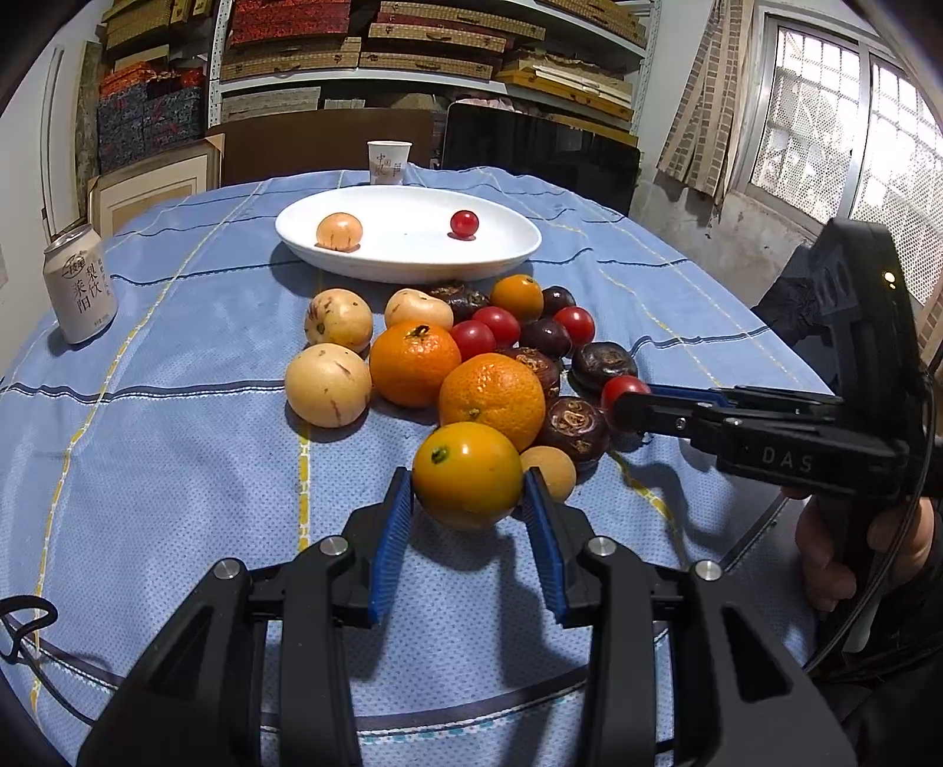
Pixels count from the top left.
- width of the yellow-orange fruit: 0.04m
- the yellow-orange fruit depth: 0.10m
